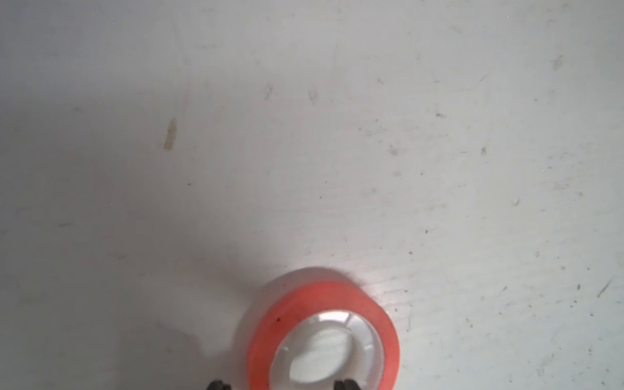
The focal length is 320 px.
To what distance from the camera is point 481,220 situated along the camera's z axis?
12.5cm

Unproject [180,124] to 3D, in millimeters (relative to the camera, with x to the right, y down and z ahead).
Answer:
(-37, -18, 88)

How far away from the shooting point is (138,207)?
8.7cm

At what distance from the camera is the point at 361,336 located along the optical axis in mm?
113

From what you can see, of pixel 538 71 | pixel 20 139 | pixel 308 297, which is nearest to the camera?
pixel 20 139

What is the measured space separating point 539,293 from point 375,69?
0.110 metres

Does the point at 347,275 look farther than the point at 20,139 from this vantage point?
Yes

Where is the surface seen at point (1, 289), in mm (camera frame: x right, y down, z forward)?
(-83, 24, 78)

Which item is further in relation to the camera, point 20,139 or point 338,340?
point 338,340

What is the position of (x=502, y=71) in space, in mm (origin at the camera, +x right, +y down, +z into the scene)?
(65, -39, 120)

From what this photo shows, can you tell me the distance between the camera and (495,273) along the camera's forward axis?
0.429ft

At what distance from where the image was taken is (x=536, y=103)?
12.6cm

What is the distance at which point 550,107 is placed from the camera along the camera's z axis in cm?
12.9

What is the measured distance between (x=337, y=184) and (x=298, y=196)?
13 millimetres

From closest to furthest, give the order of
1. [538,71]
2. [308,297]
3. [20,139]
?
[20,139], [308,297], [538,71]

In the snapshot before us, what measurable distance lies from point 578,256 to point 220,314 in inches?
5.77

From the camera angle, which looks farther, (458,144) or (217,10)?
(458,144)

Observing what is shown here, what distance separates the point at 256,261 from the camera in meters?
0.100

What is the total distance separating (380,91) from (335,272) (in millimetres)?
57

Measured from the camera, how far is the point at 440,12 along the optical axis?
4.31 inches

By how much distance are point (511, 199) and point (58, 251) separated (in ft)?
0.494

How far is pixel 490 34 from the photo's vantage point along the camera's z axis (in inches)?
4.58

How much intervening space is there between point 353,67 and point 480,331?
0.350ft
